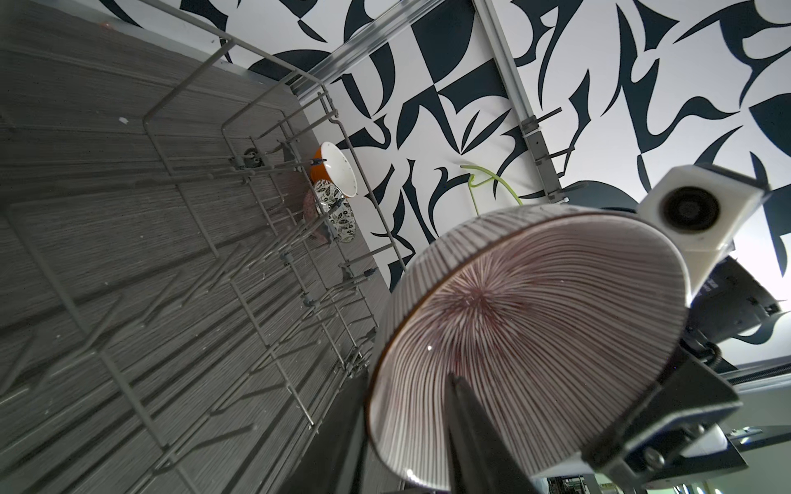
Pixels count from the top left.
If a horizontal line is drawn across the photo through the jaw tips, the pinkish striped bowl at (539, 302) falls above it.
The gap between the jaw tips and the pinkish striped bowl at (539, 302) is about 3in.
